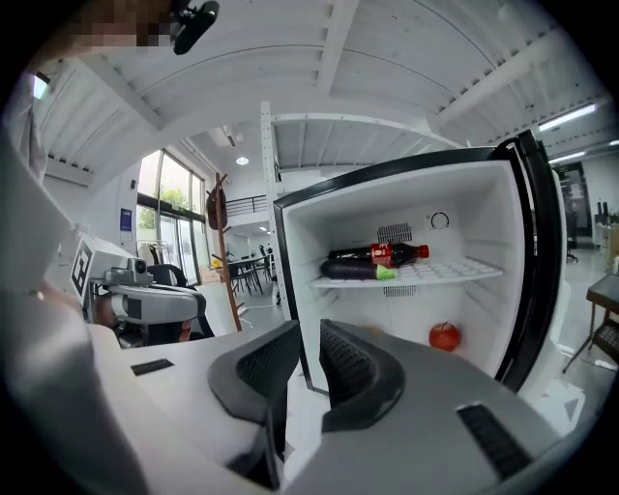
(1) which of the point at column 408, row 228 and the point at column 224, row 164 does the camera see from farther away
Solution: the point at column 224, row 164
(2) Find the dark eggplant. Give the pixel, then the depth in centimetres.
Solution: column 353, row 272, 26.8 cm
